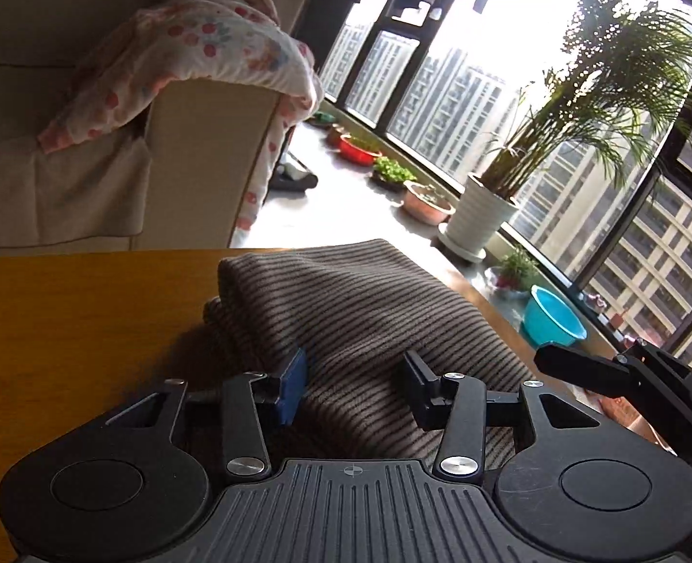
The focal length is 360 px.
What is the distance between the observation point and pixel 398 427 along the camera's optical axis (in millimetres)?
123

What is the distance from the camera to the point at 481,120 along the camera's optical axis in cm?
219.2

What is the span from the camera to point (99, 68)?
1.471 feet

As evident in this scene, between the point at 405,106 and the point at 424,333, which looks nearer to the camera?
the point at 424,333

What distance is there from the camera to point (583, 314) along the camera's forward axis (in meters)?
1.670

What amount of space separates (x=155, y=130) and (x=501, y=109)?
222.9cm

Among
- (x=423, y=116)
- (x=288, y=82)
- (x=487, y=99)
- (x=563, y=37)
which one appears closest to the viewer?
(x=288, y=82)

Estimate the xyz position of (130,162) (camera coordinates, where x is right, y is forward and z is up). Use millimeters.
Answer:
(-365, 513, 199)

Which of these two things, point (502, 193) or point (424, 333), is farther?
point (502, 193)

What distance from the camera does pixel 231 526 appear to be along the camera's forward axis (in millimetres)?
46

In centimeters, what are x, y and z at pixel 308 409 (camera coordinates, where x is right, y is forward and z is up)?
(-1.5, 13.7, -5.0)

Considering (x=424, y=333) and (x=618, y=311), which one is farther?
(x=618, y=311)

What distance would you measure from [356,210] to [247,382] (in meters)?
1.849

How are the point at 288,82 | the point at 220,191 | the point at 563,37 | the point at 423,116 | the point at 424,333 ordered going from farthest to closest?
the point at 423,116 > the point at 563,37 > the point at 220,191 > the point at 288,82 > the point at 424,333

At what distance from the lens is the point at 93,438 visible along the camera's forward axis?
62 mm

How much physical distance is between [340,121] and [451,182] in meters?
1.291

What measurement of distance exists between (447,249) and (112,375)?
1923mm

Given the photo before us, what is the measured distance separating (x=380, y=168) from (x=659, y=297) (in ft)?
6.497

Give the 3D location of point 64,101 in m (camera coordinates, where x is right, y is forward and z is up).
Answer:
(-0.569, 0.495, 0.356)

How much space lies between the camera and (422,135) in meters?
2.601

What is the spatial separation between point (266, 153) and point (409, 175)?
6.178ft

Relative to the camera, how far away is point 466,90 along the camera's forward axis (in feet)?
7.318

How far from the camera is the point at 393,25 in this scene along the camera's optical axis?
2586 mm
